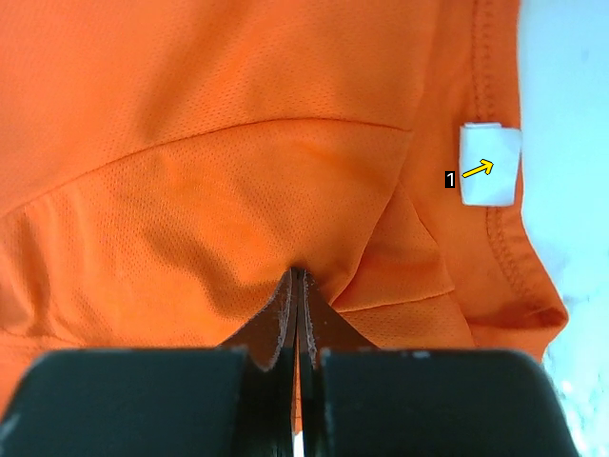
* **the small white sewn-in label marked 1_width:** 2 cm
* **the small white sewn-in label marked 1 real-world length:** 3 cm
